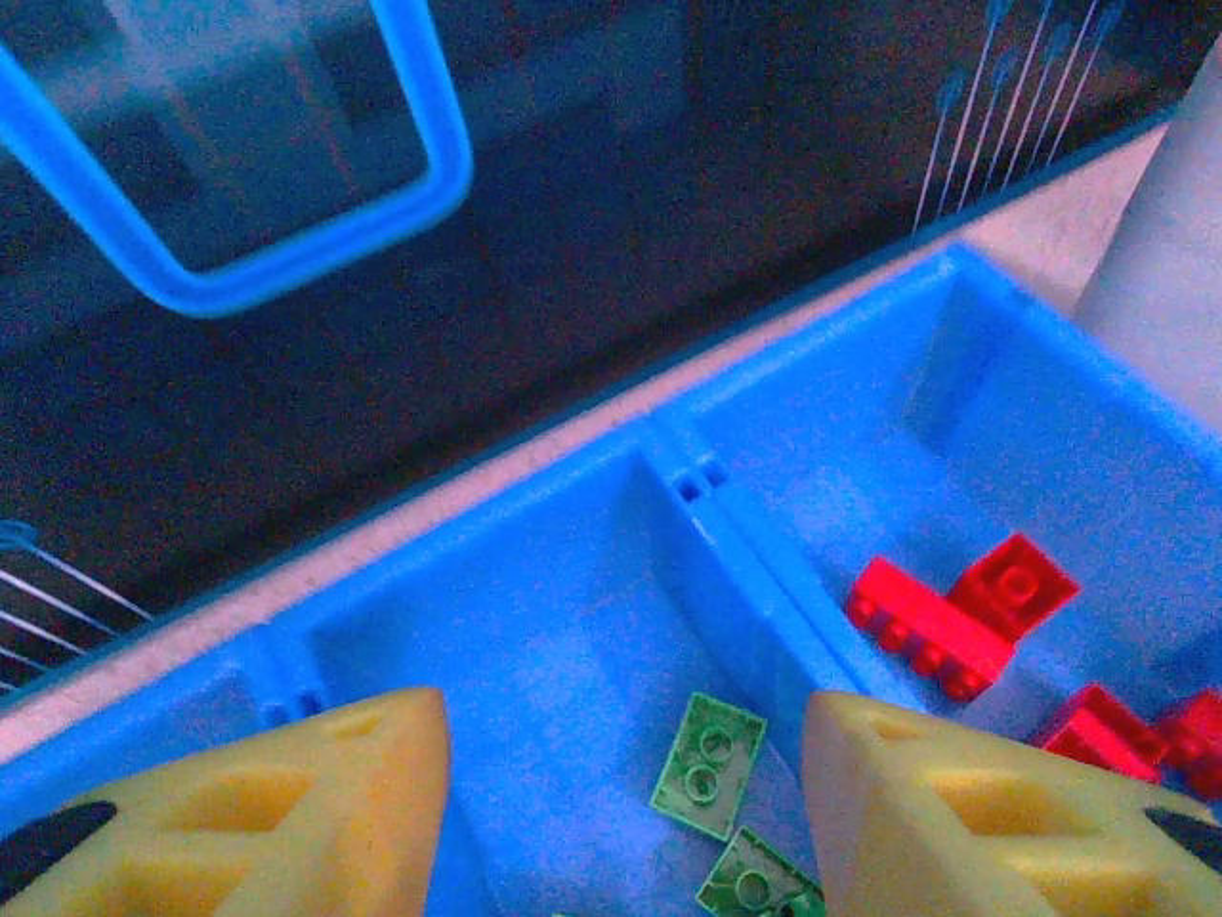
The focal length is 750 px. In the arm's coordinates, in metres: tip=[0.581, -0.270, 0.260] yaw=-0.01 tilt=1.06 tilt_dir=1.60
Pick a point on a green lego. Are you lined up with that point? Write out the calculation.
Green lego: at (718, 740)
Going straight down, the gripper lands at: (673, 880)
Offset right in the picture ≈ 0.021 m
Offset up in the picture ≈ 0.048 m
Picture right, in the arm's axes = (cos(yaw), sin(yaw)) = (cos(-0.01), sin(-0.01)) = (1.000, -0.010)
Picture up, in the arm's axes = (-sin(yaw), cos(yaw)) = (0.010, 1.000)
Move = offset right × picture right + offset up × picture up = 0.021 × (1.000, -0.010) + 0.048 × (0.010, 1.000) = (0.021, 0.048) m
Target = tip + move = (0.581, -0.270) + (0.021, 0.048) = (0.602, -0.222) m
Distance to move = √(0.021² + 0.048²) = 0.052 m
Lined up (within 0.02 m)? 0.052 ≥ 0.02, so no
